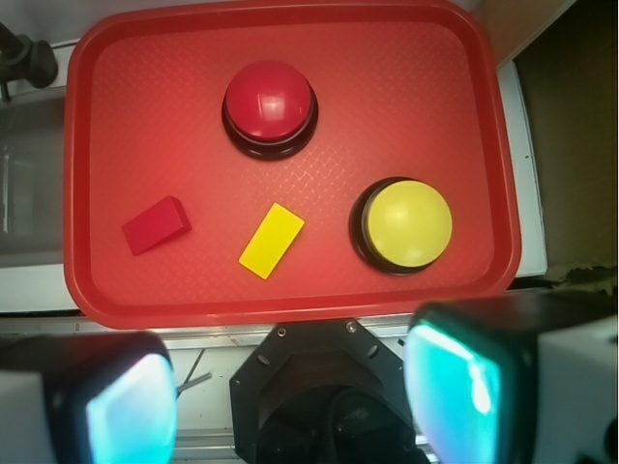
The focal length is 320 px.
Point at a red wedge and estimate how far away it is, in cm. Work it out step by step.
Position in the image: (156, 224)
Edge pixels: (147, 209), (164, 242)
Apparent size = sqrt((164 - 147)^2 + (242 - 209)^2) = 37 px
Actual size ≈ 3.3 cm
Distance = focal length * actual size / apparent size = 320 * 3.3 / 37 = 28.5 cm
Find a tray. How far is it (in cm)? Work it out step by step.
Position in the image: (105, 115)
Edge pixels: (65, 174), (507, 144)
Apparent size = sqrt((507 - 65)^2 + (174 - 144)^2) = 443 px
Actual size ≈ 40.4 cm
Distance = focal length * actual size / apparent size = 320 * 40.4 / 443 = 29.2 cm
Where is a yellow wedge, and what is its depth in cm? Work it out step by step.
Position in the image: (272, 239)
Edge pixels: (255, 231), (285, 251)
Apparent size = sqrt((285 - 255)^2 + (251 - 231)^2) = 36 px
Actual size ≈ 3.1 cm
Distance = focal length * actual size / apparent size = 320 * 3.1 / 36 = 27.6 cm
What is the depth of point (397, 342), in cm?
28.3
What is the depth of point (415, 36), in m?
0.301
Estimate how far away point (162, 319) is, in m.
0.265
